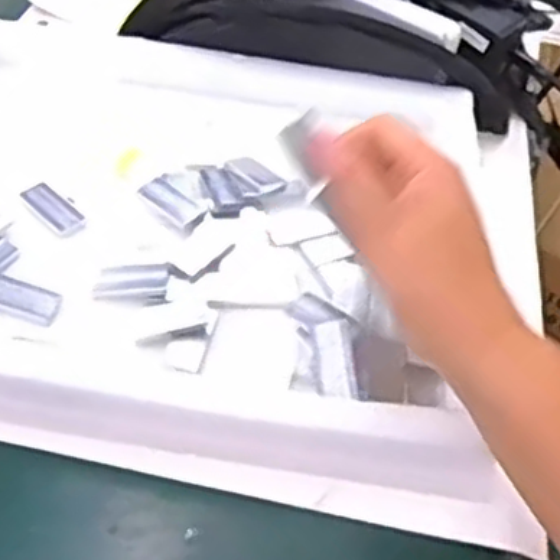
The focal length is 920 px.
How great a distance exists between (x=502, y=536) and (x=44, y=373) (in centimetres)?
23.1

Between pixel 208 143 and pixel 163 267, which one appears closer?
pixel 163 267

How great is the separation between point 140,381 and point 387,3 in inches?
13.25

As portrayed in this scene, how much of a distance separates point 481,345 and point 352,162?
0.322 ft

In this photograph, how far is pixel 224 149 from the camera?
59.0 centimetres

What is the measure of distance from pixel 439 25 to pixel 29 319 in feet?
1.122

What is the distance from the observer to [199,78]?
2.040 feet

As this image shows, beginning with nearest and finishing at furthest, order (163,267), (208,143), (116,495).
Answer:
(116,495), (163,267), (208,143)

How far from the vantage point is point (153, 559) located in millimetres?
427

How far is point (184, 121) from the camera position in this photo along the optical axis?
0.600 meters

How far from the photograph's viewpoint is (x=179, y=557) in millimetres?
427

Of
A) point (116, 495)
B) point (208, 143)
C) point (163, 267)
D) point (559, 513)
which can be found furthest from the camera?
point (208, 143)

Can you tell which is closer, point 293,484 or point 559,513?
point 559,513

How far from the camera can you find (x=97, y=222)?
1.745 ft

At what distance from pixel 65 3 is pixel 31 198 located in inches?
9.57

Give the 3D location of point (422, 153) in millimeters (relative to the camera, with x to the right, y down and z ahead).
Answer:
(65, -58, 424)

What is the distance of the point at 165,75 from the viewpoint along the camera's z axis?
625 mm

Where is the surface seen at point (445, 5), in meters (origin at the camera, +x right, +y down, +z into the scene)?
(0.115, -0.192, 0.641)

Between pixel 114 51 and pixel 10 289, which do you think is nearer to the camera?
pixel 10 289

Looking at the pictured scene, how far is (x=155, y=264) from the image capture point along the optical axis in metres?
0.504

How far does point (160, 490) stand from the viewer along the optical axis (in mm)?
449

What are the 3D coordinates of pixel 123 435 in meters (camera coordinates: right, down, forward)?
(-0.077, 0.076, 0.454)

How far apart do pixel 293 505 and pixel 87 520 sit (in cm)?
9.8
